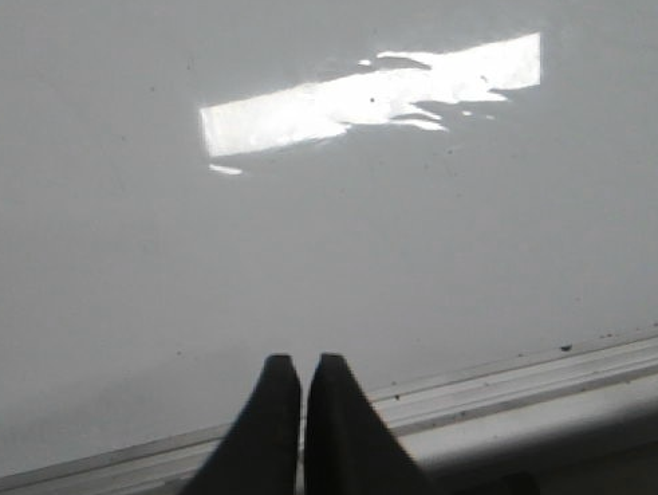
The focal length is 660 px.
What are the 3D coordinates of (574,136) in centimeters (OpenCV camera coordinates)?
(6.6, -3.0, 18.1)

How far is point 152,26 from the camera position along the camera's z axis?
164mm

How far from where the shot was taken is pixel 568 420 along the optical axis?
0.500 ft

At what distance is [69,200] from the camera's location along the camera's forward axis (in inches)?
6.18

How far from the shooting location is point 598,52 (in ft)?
0.607

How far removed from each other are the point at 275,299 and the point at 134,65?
69mm

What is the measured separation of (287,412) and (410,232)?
8.8 centimetres

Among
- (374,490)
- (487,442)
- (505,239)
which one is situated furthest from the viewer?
(505,239)

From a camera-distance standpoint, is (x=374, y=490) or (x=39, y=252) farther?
(x=39, y=252)

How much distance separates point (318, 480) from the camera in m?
0.093

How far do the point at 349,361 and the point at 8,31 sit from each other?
115mm

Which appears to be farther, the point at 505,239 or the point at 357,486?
the point at 505,239

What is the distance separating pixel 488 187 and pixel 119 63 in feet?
0.330

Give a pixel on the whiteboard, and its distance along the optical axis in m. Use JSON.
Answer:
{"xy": [78, 256], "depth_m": 0.156}

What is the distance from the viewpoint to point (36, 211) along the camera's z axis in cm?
15.6

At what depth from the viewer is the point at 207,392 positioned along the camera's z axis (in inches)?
6.11

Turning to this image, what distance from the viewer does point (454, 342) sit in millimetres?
167

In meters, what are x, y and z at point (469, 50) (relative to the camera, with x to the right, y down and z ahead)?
(0.039, -0.055, 0.184)
